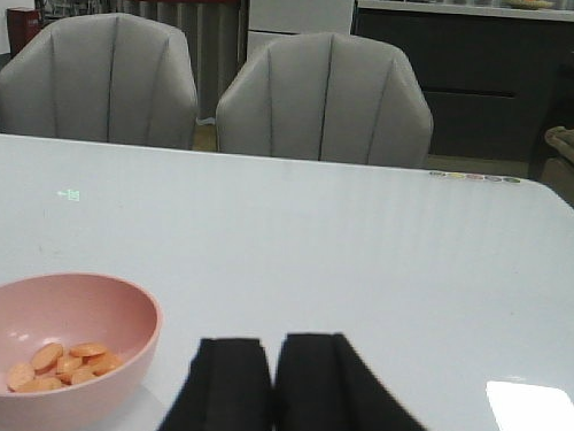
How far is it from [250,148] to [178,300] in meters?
0.843

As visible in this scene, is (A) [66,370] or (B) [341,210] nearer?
(A) [66,370]

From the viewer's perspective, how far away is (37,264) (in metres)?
0.537

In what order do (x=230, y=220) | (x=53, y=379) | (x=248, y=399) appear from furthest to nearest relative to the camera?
(x=230, y=220) → (x=53, y=379) → (x=248, y=399)

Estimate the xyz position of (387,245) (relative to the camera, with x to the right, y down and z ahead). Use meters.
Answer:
(0.115, 0.034, 0.655)

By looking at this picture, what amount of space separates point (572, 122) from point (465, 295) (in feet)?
5.507

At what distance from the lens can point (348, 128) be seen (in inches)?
52.74

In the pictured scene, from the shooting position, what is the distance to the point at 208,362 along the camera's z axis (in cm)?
10.0

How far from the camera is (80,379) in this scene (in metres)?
0.371

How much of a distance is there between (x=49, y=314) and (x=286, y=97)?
1.009m

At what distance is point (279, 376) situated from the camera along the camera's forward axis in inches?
3.83

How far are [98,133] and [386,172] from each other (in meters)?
0.832

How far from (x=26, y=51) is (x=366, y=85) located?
810mm

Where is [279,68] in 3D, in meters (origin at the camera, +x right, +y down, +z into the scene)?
(-0.018, -0.344, 1.332)

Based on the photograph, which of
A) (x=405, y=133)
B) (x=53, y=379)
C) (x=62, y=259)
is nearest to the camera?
(x=53, y=379)

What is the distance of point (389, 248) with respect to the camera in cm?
64.5

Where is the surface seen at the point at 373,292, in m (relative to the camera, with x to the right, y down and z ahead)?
(0.083, 0.074, 0.548)

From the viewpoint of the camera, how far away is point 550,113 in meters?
2.168

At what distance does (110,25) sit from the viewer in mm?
1419

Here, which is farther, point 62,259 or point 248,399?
point 62,259

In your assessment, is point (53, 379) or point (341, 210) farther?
point (341, 210)

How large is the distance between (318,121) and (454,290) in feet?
2.812

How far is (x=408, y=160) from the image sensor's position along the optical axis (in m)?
1.261
